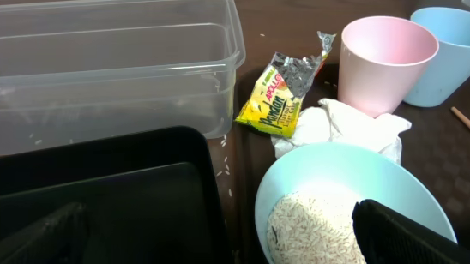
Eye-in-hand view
Operator: in the image, relative to the small light-blue cup at (463, 30), is the small pink cup at (390, 47) left or right?
Options: right | left
Robot: left
Operator: So the gripper opens to 3 cm. Is the small pink cup at (390, 47) too wide for it?
Options: Yes | No
Robot: Yes
